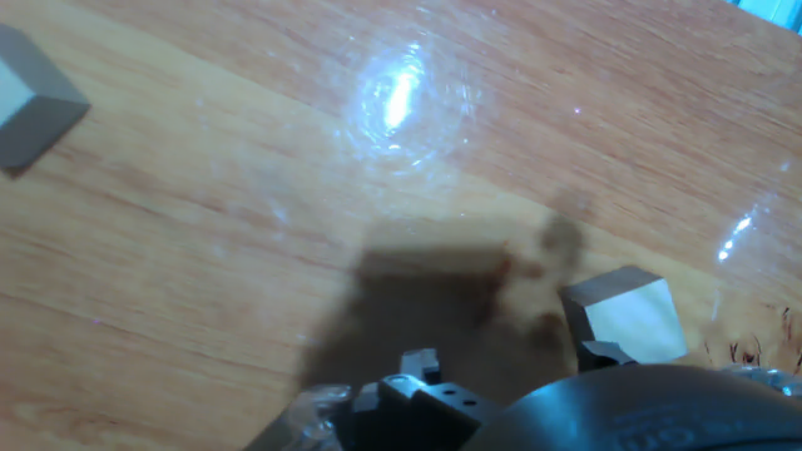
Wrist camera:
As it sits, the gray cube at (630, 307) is 2 inches tall.
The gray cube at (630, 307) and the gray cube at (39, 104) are 14 inches apart.
